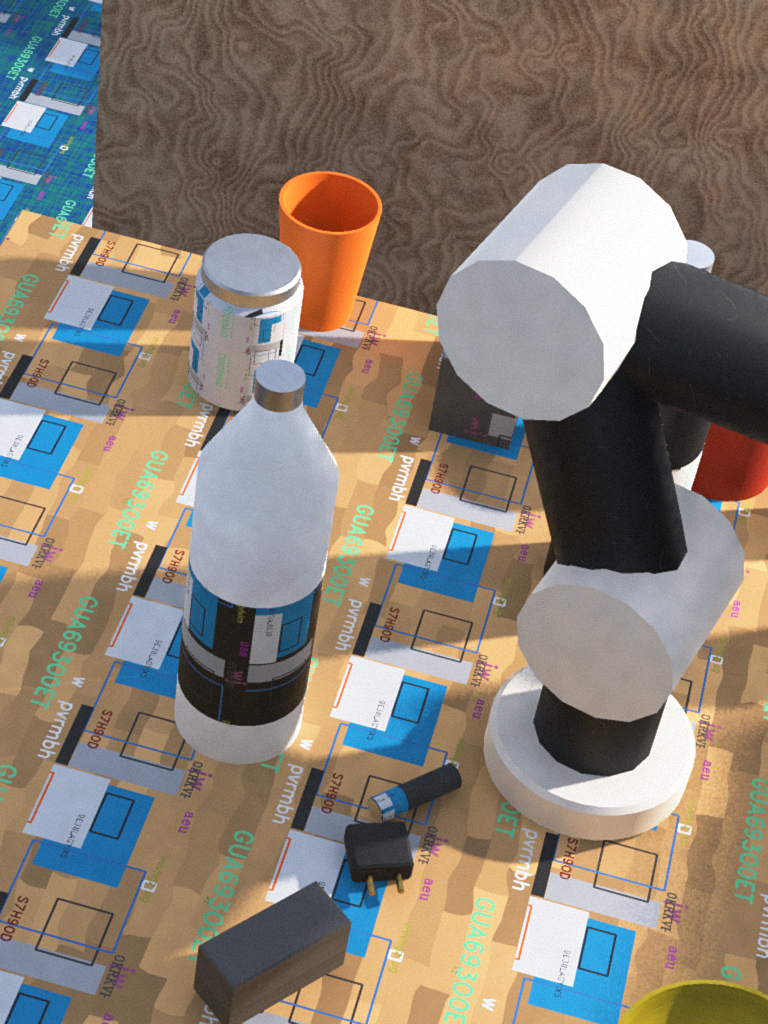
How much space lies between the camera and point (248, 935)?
1.382 m

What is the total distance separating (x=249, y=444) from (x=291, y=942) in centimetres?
30.4

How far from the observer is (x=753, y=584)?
67.93 inches

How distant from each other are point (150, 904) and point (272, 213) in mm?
902

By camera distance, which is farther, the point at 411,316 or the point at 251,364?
the point at 411,316

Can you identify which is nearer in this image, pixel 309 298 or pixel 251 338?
pixel 251 338

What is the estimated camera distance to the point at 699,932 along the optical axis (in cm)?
148.6

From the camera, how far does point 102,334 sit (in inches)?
72.31

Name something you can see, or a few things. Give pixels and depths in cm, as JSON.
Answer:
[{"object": "plug", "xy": [379, 853], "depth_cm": 147.6}, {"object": "jar", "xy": [242, 315], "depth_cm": 171.7}]

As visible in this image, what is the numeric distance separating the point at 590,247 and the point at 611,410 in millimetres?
105

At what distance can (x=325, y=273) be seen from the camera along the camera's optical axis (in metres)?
1.821

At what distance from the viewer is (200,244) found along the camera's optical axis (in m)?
2.219

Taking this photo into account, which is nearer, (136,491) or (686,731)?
(686,731)

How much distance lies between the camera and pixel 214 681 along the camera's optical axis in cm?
148.6

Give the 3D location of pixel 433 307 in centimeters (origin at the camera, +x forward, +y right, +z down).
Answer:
(220.1, 4.8, -19.8)

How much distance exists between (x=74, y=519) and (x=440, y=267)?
60.9 cm

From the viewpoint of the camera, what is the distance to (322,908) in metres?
1.403

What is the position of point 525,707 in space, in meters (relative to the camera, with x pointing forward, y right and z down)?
(1.560, 0.097, 0.134)
